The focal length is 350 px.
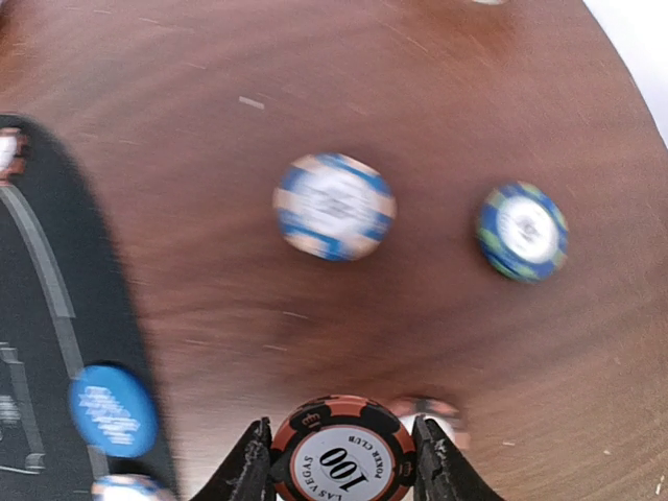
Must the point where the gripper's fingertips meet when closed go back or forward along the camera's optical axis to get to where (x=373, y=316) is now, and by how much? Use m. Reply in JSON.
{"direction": "forward", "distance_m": 0.054}

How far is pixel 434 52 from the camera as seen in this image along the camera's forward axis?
0.552ft

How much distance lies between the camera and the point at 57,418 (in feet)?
0.452

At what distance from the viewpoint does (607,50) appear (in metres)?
0.169

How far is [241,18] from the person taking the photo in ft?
0.581

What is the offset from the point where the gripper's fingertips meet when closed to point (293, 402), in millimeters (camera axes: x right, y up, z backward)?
(-21, -12, -49)

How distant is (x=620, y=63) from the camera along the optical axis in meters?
0.168

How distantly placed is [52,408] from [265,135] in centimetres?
19.3

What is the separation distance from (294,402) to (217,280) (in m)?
0.063

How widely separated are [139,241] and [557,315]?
0.204 m

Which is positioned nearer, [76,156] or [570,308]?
[570,308]

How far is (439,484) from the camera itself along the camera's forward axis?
0.065 m

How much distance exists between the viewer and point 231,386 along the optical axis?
0.143 m

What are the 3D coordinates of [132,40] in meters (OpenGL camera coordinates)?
(-0.138, 0.138, -0.179)

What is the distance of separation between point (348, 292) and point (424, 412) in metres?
0.060

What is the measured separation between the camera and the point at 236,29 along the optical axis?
0.575ft

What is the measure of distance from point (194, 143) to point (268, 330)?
9.9 cm

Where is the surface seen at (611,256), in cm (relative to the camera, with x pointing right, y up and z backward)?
(14.1, -0.4, -14.6)

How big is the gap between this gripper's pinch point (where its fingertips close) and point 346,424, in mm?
13

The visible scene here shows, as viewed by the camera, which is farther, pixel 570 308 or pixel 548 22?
pixel 548 22

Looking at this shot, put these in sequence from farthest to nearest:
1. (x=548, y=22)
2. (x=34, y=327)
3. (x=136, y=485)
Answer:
(x=548, y=22) > (x=34, y=327) > (x=136, y=485)

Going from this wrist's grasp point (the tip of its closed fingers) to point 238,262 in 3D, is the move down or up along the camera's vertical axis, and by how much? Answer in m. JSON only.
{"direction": "up", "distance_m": 0.048}

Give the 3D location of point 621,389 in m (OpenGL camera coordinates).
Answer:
(0.148, -0.075, -0.134)

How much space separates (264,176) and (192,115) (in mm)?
57

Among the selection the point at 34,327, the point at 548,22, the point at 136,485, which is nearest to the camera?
the point at 136,485

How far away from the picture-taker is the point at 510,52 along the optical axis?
0.551ft
